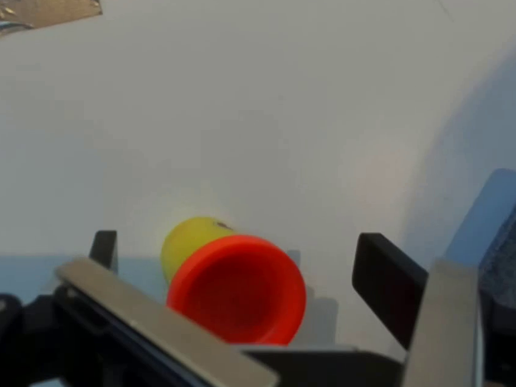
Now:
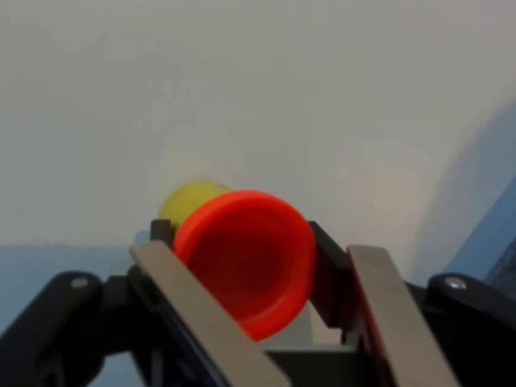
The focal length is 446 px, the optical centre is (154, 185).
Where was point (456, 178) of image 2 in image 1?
[429, 193]
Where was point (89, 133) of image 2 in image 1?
[76, 199]
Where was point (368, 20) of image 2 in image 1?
[324, 61]
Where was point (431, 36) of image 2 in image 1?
[386, 67]
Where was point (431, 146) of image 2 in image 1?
[400, 167]
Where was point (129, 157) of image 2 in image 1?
[117, 215]
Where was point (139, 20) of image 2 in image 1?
[110, 90]
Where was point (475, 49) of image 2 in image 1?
[429, 73]
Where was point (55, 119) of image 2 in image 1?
[43, 190]
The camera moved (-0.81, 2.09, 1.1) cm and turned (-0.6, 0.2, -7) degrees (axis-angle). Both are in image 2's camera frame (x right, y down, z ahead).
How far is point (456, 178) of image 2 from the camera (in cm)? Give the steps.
Same point in image 1: (429, 193)
Lens distortion: small
Without the rotation = (429, 193) rotated by (0.6, -0.2, 7) degrees = (424, 222)
Parallax in y = 222 − 178 = 44 px
Pixels from centre = 222 − 185 = 37 px
Depth = (focal length × move down − pixels from centre × move ahead) ÷ parallax = (446 × 2.09 − 37 × 1.1) ÷ 44 = (932.14 − 40.7) ÷ 44 = 891.44 ÷ 44 = 20.3 cm
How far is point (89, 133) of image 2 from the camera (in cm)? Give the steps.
Same point in image 1: (76, 199)
Lens distortion: small
Without the rotation = (76, 199) rotated by (0.6, -0.2, 7) degrees = (74, 185)
Parallax in y = 185 − 133 = 52 px
Pixels from centre = 185 − 185 = 0 px
Depth = (focal length × move down − pixels from centre × move ahead) ÷ parallax = (446 × 2.09 − 0 × 1.1) ÷ 52 = (932.14 − 0) ÷ 52 = 932.14 ÷ 52 = 17.9 cm
